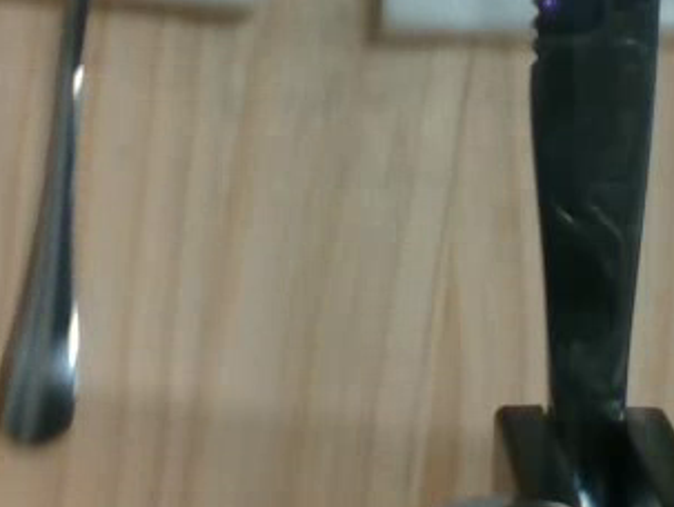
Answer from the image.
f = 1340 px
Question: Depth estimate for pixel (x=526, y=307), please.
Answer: Pixel (x=526, y=307) sits about 0.345m away.

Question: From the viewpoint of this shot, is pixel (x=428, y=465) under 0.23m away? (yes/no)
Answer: no

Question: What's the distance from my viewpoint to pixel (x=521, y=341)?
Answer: Maybe 0.346m.

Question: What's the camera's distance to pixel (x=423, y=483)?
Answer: Approximately 0.349m.

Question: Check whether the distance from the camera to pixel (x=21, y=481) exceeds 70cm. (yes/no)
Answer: no

